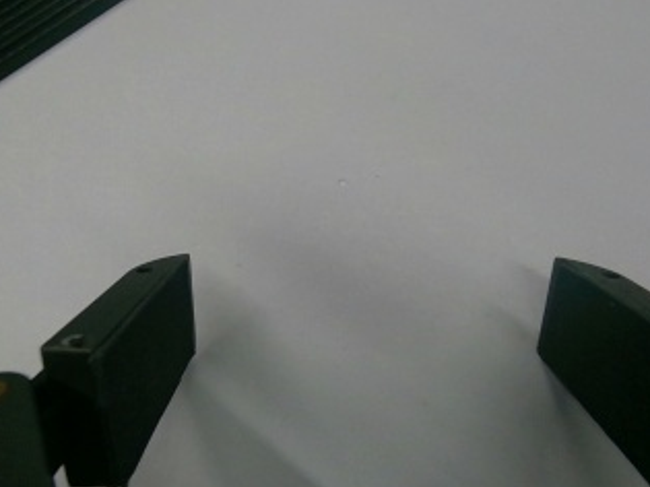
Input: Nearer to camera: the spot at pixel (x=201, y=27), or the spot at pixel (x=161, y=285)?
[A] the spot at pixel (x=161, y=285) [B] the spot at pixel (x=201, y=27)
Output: A
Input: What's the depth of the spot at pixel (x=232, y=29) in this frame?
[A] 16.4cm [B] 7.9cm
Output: A
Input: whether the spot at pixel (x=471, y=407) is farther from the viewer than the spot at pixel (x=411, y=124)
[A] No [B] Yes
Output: A
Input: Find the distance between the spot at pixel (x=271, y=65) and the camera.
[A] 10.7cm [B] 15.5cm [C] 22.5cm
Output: B
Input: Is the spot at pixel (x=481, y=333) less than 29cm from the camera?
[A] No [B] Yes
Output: B
